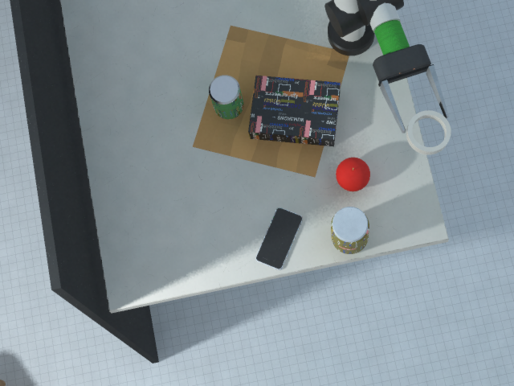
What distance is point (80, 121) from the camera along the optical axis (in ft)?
8.639

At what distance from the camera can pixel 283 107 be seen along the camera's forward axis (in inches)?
100.19

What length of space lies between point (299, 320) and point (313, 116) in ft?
3.104

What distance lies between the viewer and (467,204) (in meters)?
3.345

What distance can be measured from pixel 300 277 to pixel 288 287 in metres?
0.048

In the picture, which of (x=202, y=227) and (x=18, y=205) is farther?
(x=18, y=205)

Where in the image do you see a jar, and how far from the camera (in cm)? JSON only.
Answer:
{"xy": [349, 230], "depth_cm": 237.6}

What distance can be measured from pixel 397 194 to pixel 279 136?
1.020 ft

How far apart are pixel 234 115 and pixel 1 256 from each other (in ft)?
3.930

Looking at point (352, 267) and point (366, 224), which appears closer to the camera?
point (366, 224)

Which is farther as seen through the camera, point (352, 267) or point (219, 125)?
point (352, 267)

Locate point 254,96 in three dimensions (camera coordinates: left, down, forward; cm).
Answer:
(0.5, -23.2, 255.8)

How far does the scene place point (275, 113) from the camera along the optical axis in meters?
2.542

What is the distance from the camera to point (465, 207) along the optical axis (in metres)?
3.343

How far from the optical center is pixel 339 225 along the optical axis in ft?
7.813

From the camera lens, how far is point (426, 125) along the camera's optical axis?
3428 millimetres

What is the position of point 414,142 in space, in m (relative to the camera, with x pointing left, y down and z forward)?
(-0.349, -0.111, 2.370)

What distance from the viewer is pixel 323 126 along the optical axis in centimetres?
252.3
